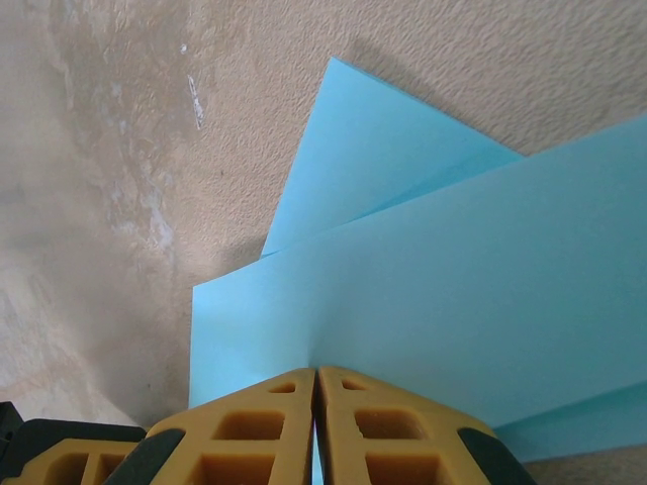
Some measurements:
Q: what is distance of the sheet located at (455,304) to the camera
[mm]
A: 65 millimeters
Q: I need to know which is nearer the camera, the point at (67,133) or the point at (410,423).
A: The point at (410,423)
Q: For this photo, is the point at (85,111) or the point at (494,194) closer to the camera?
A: The point at (494,194)
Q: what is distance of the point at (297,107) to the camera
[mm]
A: 77 millimeters
